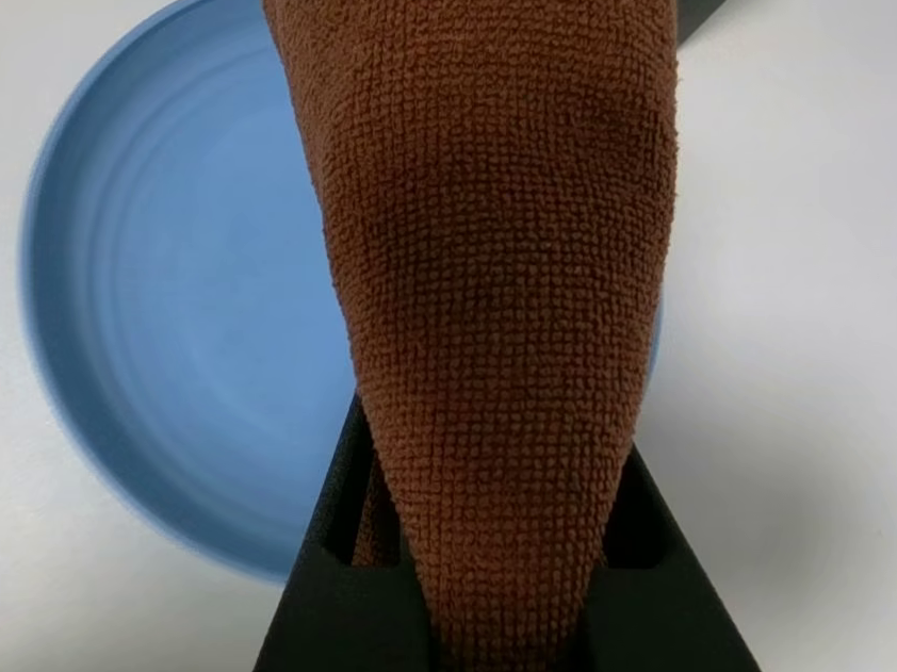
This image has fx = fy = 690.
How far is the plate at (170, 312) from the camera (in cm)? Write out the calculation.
Actual size: about 16.2 cm
Edges: (123, 38), (235, 567)
Apparent size = sqrt((235 - 123)^2 + (567 - 38)^2) = 541 px
Depth = focal length * actual size / apparent size = 690 * 16.2 / 541 = 20.7 cm
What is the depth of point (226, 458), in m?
0.22
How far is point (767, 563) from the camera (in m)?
0.27
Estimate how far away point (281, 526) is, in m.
0.22
